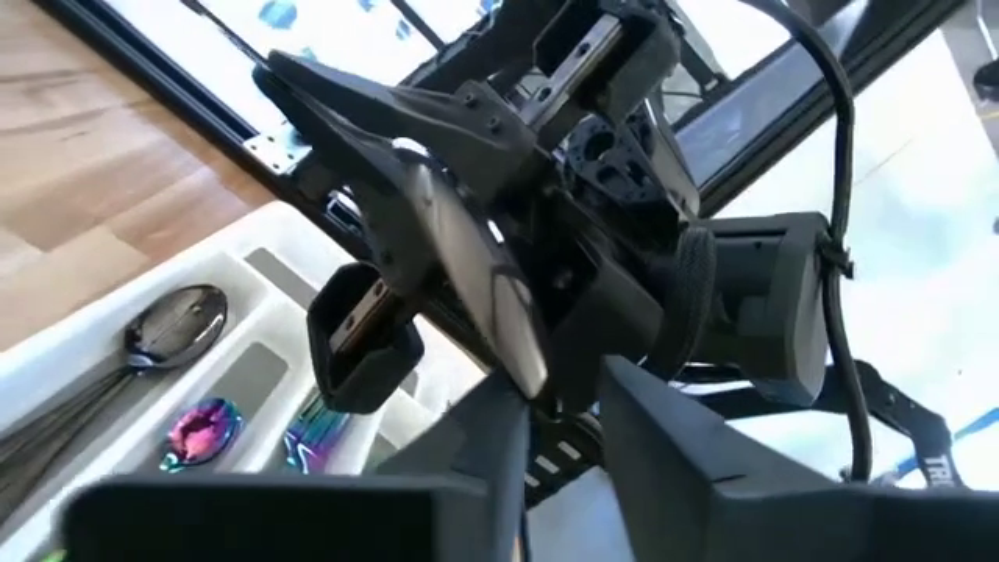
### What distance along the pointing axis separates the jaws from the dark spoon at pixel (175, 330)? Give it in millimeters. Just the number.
197

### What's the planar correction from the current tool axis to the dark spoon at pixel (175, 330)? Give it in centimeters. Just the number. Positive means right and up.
[-22.3, -8.2]

